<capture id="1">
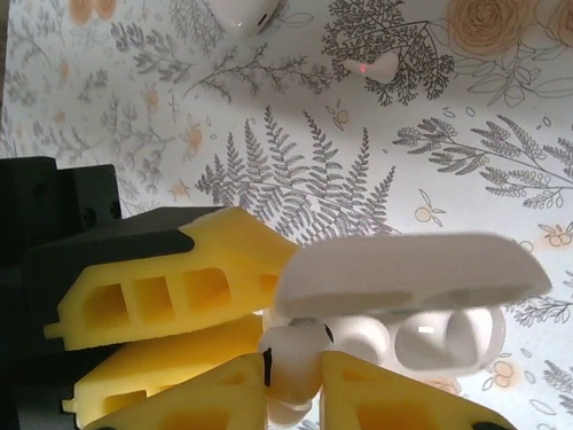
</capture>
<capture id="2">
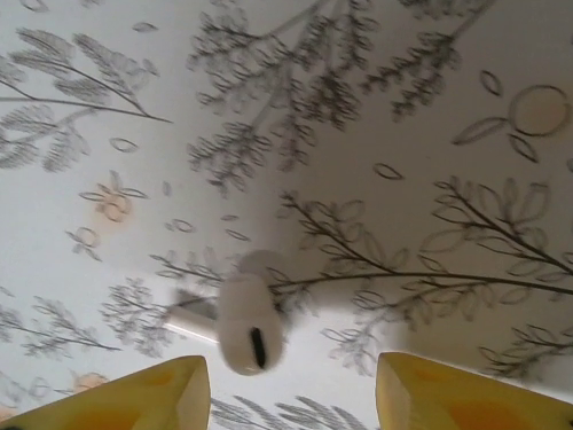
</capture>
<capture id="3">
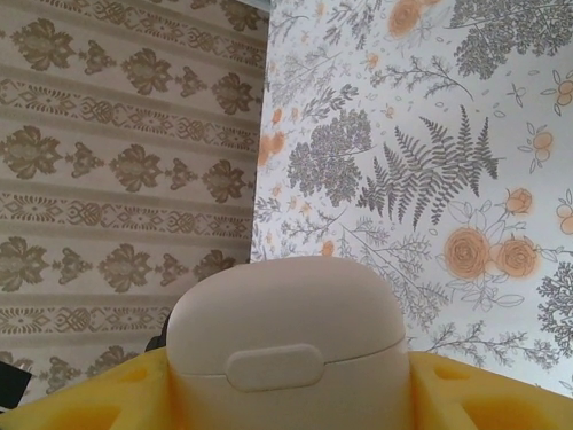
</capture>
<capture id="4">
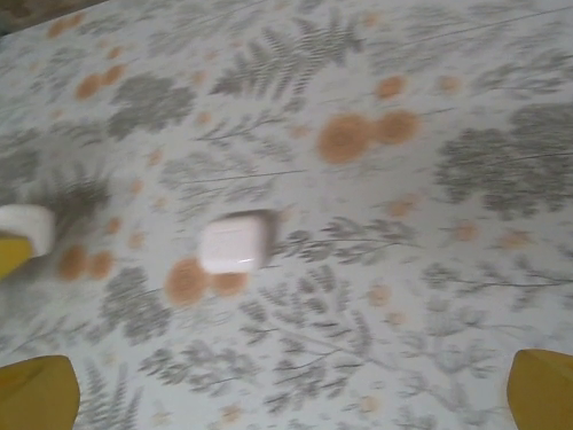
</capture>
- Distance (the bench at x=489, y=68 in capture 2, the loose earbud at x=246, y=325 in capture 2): 7.1 centimeters.
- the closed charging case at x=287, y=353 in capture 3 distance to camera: 7.6 centimeters.
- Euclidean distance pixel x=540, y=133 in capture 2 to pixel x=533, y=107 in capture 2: 0.5 centimeters.
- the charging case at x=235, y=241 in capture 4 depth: 34.0 centimeters.
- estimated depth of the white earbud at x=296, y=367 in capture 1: 8.8 centimeters.
